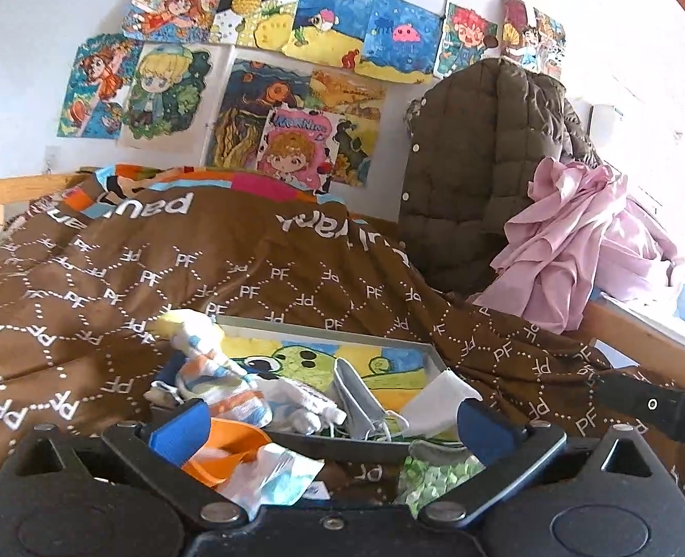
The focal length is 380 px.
In this photo, does the brown PF-patterned bedspread at 125,290 lie less than 70 centimetres from the point the shot was taken from? yes
Estimate the distance from the camera to the brown quilted jacket at 477,161. Use centimeters. Just the number. 86.3
Distance of the grey face mask at 354,401 from the lens? Use centimeters. Just the number. 38.2
Could you work out the distance between the shallow tray at 306,366 and the grey face mask at 354,401? Use centimeters. Just the number. 16.2
How far into the scene is the white mask at 436,401, counting from the camera? Use centimeters. Just the number. 42.3
Would you say the plush toy at 207,356 sits under 50 centimetres away from the camera? yes
Which one's nearer, the wall at 277,59 or point 469,230? point 469,230
How far off is point 37,465 from whoever took this picture? Use centimeters. Just the number. 6.1
